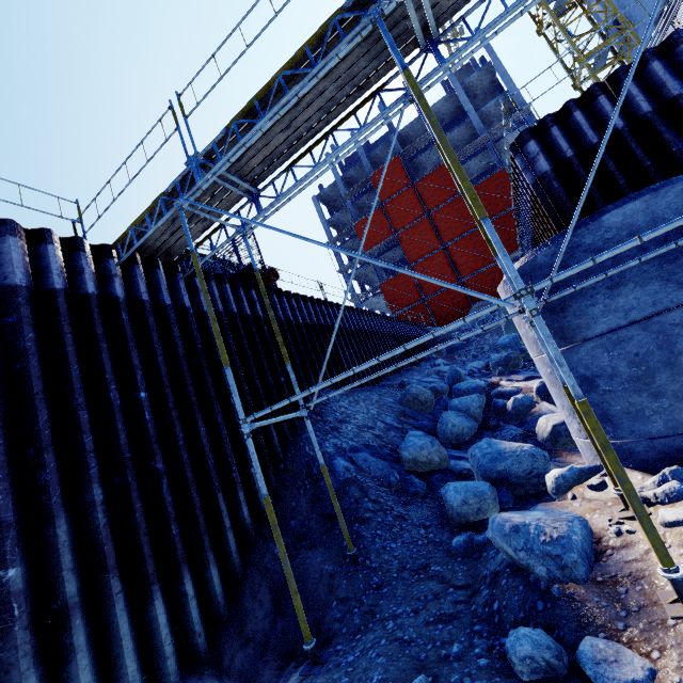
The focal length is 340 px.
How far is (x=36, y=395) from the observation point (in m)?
4.95

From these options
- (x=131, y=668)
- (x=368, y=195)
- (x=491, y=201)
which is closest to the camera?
(x=131, y=668)

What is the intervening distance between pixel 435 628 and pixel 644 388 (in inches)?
159

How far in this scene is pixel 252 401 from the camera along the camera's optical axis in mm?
8609

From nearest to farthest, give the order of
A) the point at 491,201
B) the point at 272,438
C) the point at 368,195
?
1. the point at 272,438
2. the point at 491,201
3. the point at 368,195

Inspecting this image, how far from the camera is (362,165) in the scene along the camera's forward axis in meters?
42.8

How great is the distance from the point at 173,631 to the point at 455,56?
971cm

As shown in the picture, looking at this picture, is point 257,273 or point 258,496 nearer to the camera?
point 257,273

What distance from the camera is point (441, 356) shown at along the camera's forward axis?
22.3 metres

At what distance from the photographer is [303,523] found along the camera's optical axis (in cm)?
721

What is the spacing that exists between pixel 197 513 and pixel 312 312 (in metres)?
8.09

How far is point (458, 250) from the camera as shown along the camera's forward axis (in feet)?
112

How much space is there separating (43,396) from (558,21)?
31.4 metres

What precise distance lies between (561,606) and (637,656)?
2.32 feet

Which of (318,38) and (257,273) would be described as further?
(257,273)

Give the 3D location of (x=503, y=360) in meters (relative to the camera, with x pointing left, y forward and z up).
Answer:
(-7.28, 15.38, -0.84)

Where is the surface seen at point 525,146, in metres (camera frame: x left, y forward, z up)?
(-4.53, 8.41, 4.79)

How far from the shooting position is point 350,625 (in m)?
4.76

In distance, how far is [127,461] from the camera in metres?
5.56

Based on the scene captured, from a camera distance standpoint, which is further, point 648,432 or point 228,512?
point 228,512

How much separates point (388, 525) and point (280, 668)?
2.64m

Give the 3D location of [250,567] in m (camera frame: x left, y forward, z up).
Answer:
(1.71, 6.41, -4.24)

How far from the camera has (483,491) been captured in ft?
19.0
